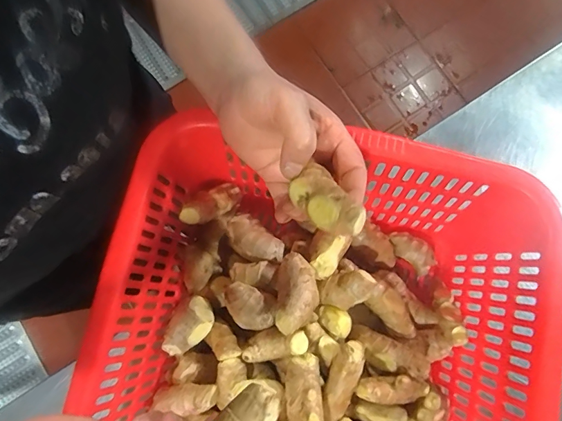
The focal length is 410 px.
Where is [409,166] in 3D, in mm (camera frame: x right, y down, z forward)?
(101, -35, 326)

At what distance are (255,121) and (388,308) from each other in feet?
0.704

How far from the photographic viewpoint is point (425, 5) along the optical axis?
4.570 ft

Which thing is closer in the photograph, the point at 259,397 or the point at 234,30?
the point at 259,397

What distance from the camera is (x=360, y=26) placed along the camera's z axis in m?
1.463

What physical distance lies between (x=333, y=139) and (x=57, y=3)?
17.5 cm

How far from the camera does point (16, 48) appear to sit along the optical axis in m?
0.201

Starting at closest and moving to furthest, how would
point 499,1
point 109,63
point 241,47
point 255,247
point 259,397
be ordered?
1. point 259,397
2. point 109,63
3. point 241,47
4. point 255,247
5. point 499,1

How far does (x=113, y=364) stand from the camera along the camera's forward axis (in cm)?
31.3

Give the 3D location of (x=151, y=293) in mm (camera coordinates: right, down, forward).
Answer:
(-112, 72, 356)

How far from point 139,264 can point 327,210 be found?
17.5 centimetres

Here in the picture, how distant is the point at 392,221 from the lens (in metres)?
0.422

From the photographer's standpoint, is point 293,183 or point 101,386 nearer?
point 293,183

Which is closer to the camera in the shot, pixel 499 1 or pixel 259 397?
pixel 259 397

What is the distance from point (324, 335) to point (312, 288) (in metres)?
0.049

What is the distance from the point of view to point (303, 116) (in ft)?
0.828

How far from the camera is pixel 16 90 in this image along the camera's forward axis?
8.31 inches

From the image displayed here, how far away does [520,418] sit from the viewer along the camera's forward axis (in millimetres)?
300

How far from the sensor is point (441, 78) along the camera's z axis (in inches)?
53.32

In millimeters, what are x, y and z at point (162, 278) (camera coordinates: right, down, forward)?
(-106, 60, 367)

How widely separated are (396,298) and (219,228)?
0.591 ft

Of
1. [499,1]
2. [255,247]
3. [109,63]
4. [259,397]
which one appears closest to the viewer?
[259,397]
